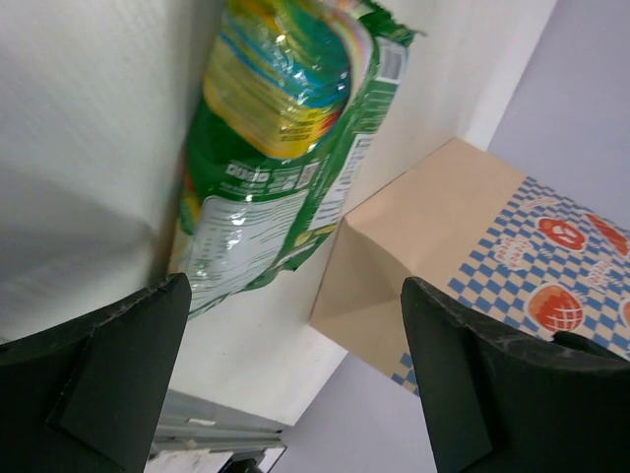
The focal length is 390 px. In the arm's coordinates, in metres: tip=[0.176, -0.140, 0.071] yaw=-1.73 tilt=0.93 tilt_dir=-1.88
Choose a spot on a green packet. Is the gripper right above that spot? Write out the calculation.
Green packet: at (257, 212)
Spot straight below the gripper: (235, 243)
Offset right in the picture ≈ 0.013 m
Offset up in the picture ≈ 0.009 m
Picture right, in the arm's axes = (cos(yaw), sin(yaw)) = (cos(-1.73), sin(-1.73)) = (-0.159, -0.987)
Picture up, in the arm's axes = (-sin(yaw), cos(yaw)) = (0.987, -0.159)
Move = offset right · picture right + offset up · picture up = 0.013 · (-0.159, -0.987) + 0.009 · (0.987, -0.159) = (0.007, -0.014) m
New position = tip + move = (0.176, -0.140) + (0.007, -0.014) = (0.183, -0.154) m
Distance to move = √(0.007² + (-0.014)²) = 0.016 m
Lined up (within 0.02 m)? 0.016 < 0.02, so yes
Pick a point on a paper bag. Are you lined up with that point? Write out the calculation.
Paper bag: at (524, 255)
Spot straight below the gripper: (235, 243)
Offset right in the picture ≈ 0.203 m
Offset up in the picture ≈ -0.162 m
Picture right, in the arm's axes = (cos(yaw), sin(yaw)) = (cos(-1.73), sin(-1.73)) = (-0.159, -0.987)
Picture up, in the arm's axes = (-sin(yaw), cos(yaw)) = (0.987, -0.159)
Move = offset right · picture right + offset up · picture up = 0.203 · (-0.159, -0.987) + (-0.162) · (0.987, -0.159) = (-0.192, -0.175) m
New position = tip + move = (0.176, -0.140) + (-0.192, -0.175) = (-0.016, -0.315) m
Distance to move = √((-0.192)² + (-0.175)²) = 0.260 m
Lined up (within 0.02 m)? 0.260 ≥ 0.02, so no
